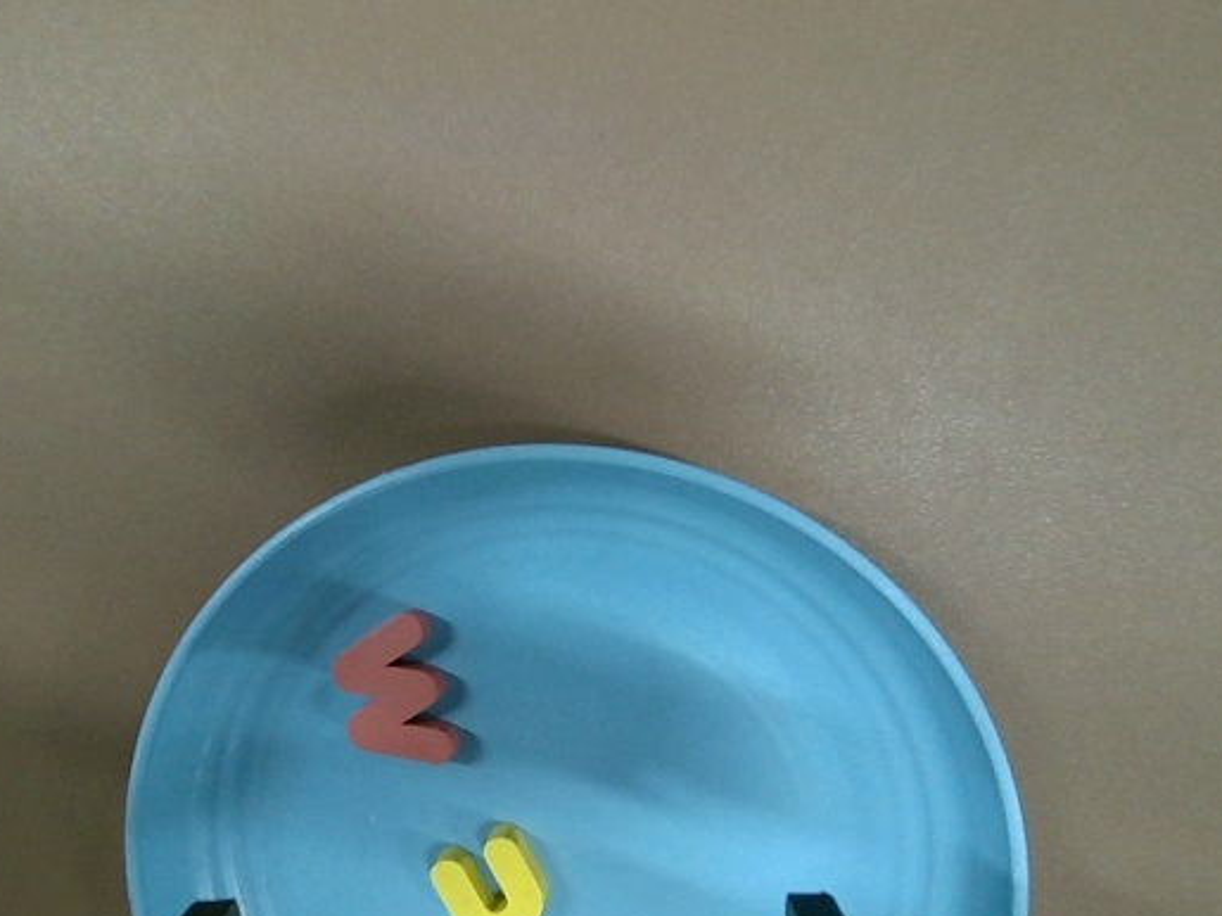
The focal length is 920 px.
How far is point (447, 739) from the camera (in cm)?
21.0
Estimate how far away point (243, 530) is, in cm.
21.7
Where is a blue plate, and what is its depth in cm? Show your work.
Position in the image: (717, 717)
Edge pixels: (131, 792), (1014, 792)
Span in the image = 1014 - 131 = 883 px
Actual span ~ 18.9 cm
Distance from the camera = focal length * actual span / span in the image = 920 * 18.9 / 883 = 19.7 cm
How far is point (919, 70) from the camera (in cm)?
18.4
